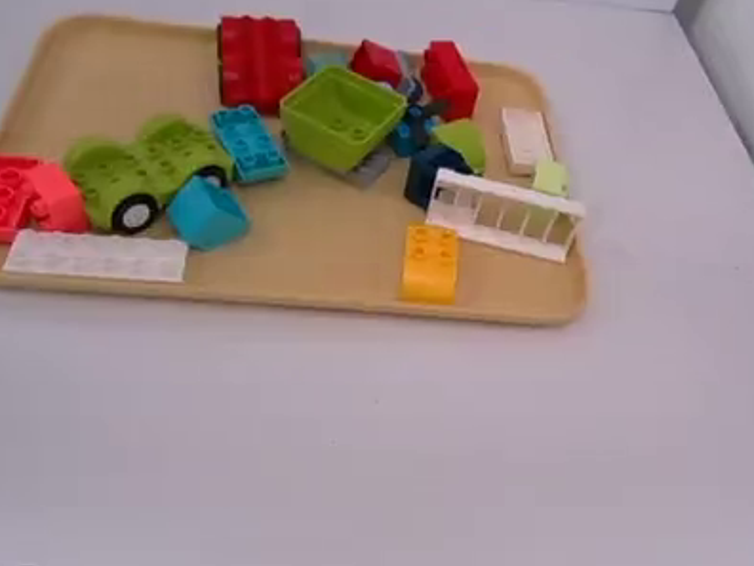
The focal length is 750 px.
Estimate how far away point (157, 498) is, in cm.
35.5
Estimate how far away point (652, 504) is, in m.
0.398
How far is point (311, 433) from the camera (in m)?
0.390
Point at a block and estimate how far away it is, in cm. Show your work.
Location: (433, 248)
Edges: (403, 261), (458, 267)
Size in pixels = sqrt((458 - 403)^2 + (267 - 261)^2) = 55 px
Real size: about 3.3 cm
Depth = focal length * real size / size in pixels = 750 * 3.3 / 55 = 45.0 cm
